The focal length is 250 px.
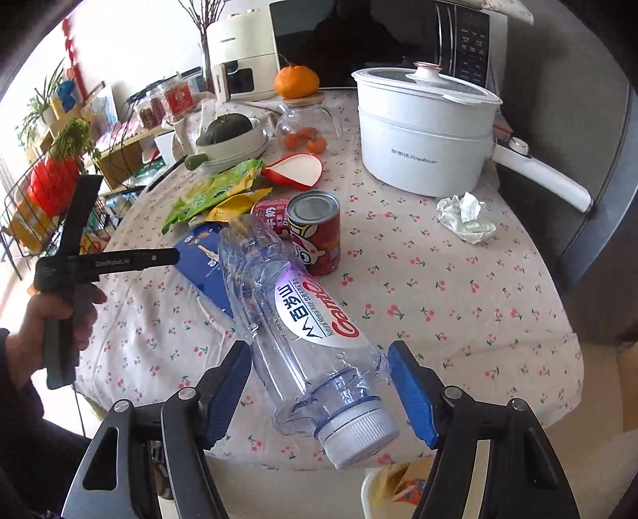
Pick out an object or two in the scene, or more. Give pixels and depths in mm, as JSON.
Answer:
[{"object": "red-rimmed dish", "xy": [299, 170], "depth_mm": 404}, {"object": "white electric pot", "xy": [423, 136], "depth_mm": 252}, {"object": "crumpled tissue", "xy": [465, 218], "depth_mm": 260}]

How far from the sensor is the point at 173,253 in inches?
9.22

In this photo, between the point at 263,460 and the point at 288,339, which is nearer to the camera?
the point at 288,339

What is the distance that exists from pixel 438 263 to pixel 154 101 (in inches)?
38.15

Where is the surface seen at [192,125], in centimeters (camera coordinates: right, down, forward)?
(-37.3, -45.3, 53.8)

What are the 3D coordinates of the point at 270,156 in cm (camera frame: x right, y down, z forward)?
(-10.7, -26.4, 46.7)

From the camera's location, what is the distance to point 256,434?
185 millimetres

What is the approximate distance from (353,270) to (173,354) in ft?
0.756

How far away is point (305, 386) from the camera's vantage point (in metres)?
0.101

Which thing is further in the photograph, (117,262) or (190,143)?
(190,143)

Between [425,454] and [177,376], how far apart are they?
25.6 cm

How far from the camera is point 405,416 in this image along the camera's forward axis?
18.2 cm

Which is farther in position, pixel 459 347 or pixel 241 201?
pixel 241 201

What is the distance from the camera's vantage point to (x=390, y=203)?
0.342m

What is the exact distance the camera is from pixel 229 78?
448mm

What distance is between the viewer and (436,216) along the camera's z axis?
1.042 feet

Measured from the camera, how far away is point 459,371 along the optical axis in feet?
0.643

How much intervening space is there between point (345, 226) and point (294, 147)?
264mm
